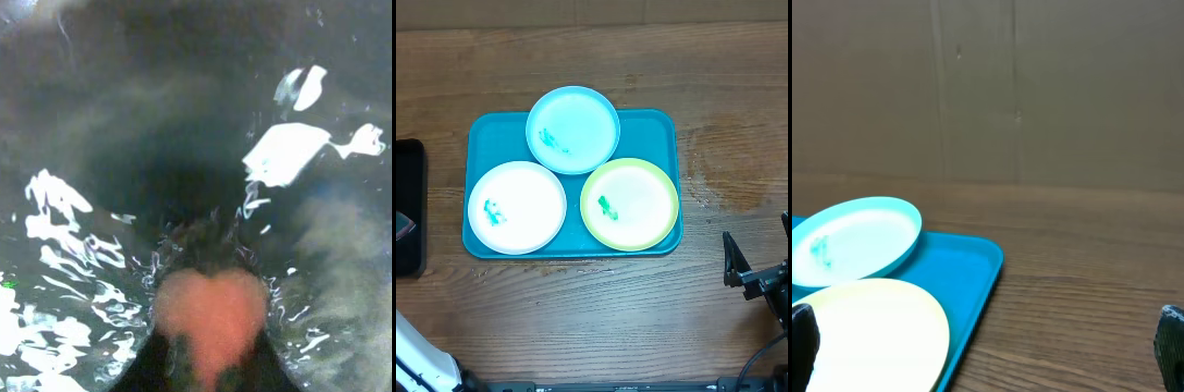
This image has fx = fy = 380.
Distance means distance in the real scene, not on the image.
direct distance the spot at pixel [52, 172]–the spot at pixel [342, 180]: 6 centimeters.
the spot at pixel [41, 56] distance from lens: 7 centimeters.
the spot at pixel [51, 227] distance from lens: 9 centimeters.
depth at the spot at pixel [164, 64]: 8 centimeters.
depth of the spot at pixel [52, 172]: 8 centimeters.
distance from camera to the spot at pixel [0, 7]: 7 centimeters.
